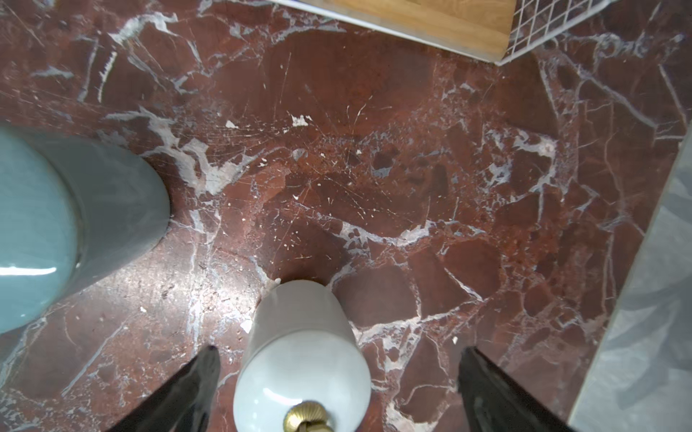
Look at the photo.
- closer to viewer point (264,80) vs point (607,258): Point (264,80)
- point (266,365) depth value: 12.5 centimeters
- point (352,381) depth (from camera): 13.1 centimeters
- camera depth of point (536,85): 22.6 centimeters
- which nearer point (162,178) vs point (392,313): Point (162,178)
